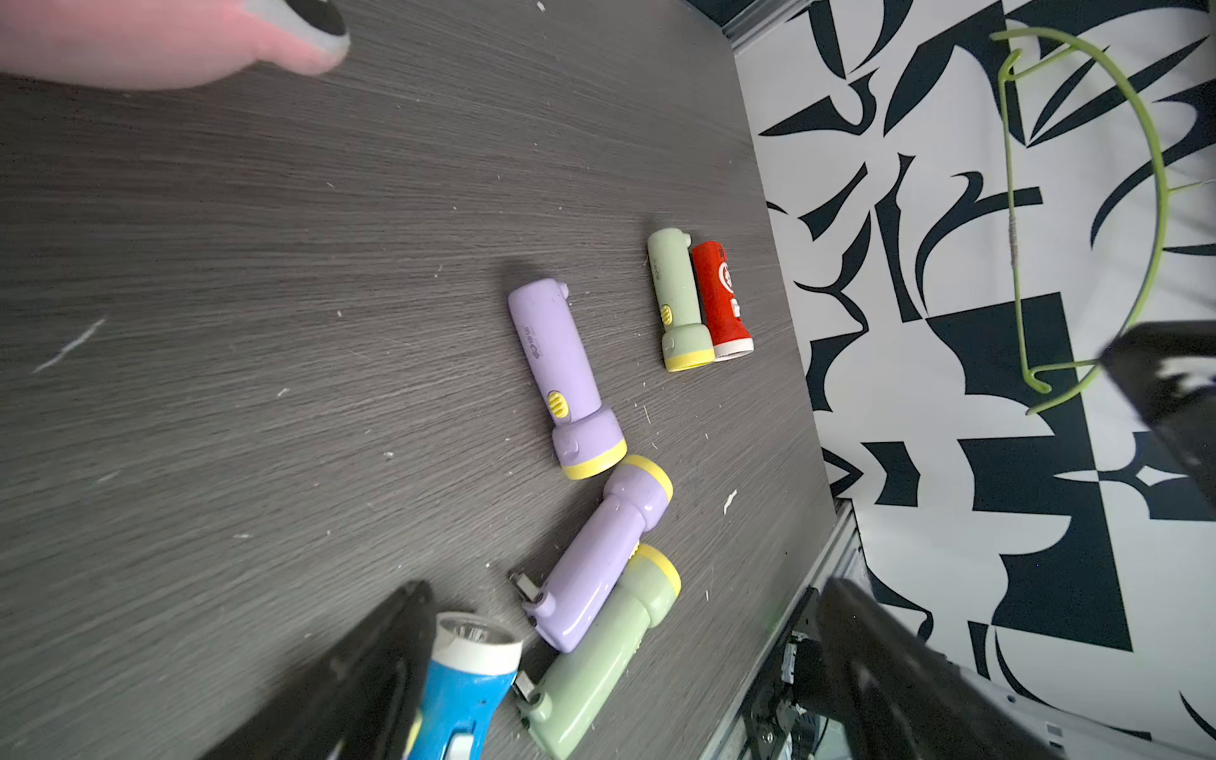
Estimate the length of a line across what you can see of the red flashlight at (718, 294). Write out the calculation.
Physical size ~ 12.1 cm
Endpoints: (704, 242), (736, 357)
Size in the image = sqrt((736 - 704)**2 + (357 - 242)**2) = 119 px
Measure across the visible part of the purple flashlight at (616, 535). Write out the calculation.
Physical size ~ 12.1 cm
Endpoints: (534, 621), (670, 479)
Size in the image = sqrt((670 - 534)**2 + (621 - 479)**2) = 197 px
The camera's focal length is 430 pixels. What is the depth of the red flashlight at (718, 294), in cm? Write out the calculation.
Depth = focal length * physical size / size in the image = 430 * 12.1 / 119 = 43.7 cm
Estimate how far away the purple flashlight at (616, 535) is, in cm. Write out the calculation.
Depth = focal length * physical size / size in the image = 430 * 12.1 / 197 = 26.4 cm
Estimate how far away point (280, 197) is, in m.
0.202
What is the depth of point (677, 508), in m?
0.385
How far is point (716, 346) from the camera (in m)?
0.430
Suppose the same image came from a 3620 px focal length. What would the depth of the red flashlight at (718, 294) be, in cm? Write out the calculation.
Depth = focal length * physical size / size in the image = 3620 * 12.1 / 119 = 368.1 cm
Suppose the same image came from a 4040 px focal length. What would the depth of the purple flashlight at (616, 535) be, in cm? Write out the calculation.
Depth = focal length * physical size / size in the image = 4040 * 12.1 / 197 = 248.1 cm
